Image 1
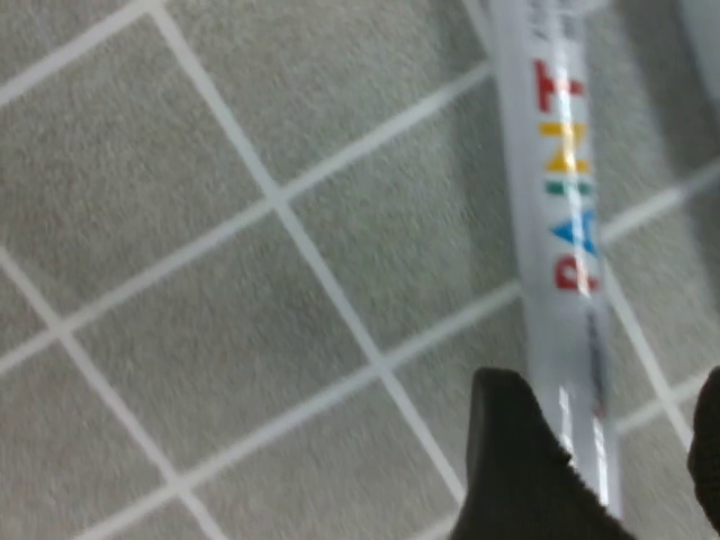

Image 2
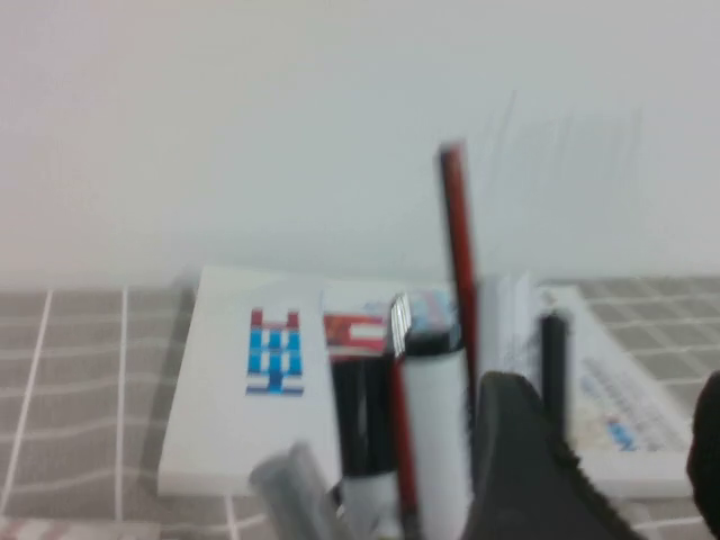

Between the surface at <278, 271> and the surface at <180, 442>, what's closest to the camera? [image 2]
the surface at <180, 442>
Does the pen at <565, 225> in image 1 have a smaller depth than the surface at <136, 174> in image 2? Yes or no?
yes
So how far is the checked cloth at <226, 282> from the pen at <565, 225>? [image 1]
6.3 cm
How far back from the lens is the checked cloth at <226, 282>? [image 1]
12.8 cm
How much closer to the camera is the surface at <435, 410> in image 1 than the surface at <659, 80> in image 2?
35.8 cm
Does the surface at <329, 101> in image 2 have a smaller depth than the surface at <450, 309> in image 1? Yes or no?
no
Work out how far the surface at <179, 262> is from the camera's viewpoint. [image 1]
12.6 cm
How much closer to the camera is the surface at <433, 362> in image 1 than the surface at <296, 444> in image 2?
22.8 cm
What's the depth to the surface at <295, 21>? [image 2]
42.5 cm
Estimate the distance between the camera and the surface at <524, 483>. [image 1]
7.3 cm
